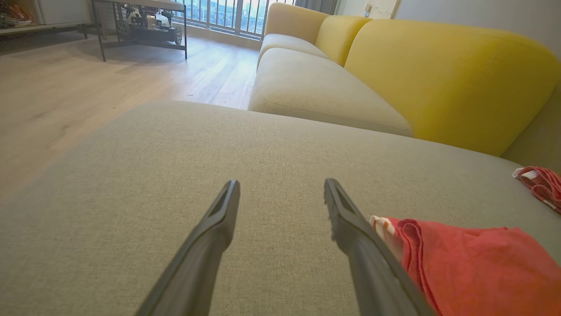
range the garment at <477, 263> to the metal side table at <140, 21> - 325.8 cm
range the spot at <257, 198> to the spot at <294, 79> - 67.8 cm
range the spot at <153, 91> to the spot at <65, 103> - 45.1 cm
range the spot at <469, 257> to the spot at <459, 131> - 66.8 cm
